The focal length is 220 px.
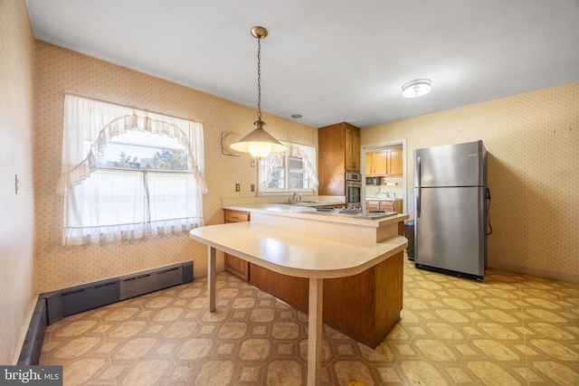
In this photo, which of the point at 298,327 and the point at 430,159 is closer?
the point at 298,327

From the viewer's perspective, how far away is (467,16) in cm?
159

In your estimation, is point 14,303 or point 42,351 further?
point 42,351

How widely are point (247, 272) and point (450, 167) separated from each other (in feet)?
9.52

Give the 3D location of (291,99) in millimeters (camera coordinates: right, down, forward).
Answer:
(32, -1317, 3094)

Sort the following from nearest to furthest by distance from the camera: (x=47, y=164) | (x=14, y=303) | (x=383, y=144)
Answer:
(x=14, y=303) → (x=47, y=164) → (x=383, y=144)

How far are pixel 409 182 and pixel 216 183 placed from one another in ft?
10.6

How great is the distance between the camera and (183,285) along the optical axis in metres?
2.62

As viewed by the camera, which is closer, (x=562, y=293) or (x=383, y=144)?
(x=562, y=293)

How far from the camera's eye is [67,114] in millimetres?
1963

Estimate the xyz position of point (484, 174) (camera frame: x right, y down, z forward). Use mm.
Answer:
(2424, -236, 2723)

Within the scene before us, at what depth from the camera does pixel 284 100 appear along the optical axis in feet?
10.3

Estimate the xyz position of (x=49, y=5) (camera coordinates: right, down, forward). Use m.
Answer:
(-1.69, -1.32, 1.54)

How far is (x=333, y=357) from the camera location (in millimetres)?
1462

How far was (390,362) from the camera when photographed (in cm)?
141

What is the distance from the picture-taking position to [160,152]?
2.52m

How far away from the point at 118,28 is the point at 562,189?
4.94 meters

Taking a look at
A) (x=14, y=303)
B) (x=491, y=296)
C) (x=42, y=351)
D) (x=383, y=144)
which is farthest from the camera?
(x=383, y=144)

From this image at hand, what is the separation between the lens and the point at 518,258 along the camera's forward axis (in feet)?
9.66

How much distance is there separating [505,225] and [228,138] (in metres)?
4.04

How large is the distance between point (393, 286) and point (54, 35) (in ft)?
11.3

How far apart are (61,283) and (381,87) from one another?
152 inches

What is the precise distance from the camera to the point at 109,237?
2172 mm
